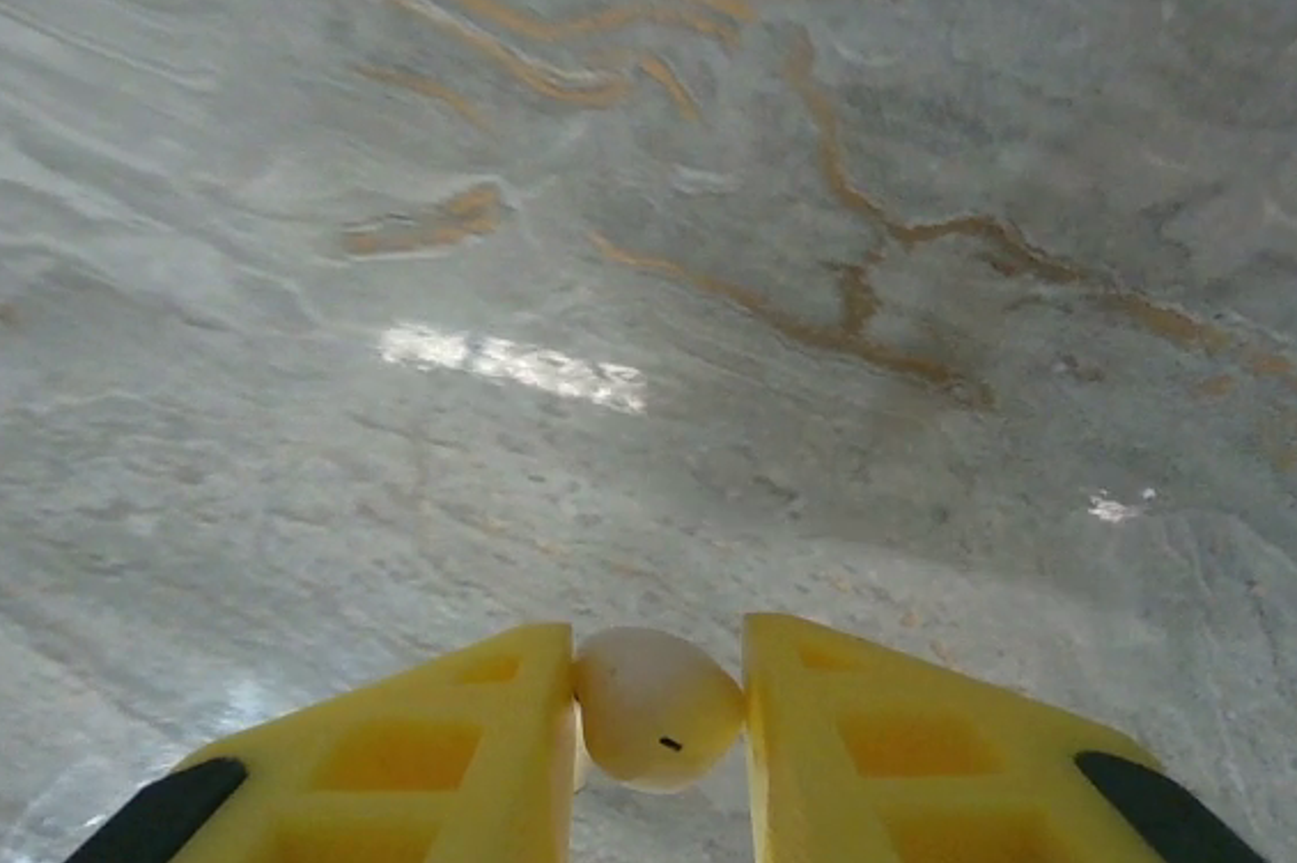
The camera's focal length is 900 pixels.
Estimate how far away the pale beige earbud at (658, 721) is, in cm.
8.5
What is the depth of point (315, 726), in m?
0.069
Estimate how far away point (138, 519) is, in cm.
14.5
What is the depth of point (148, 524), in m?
0.145
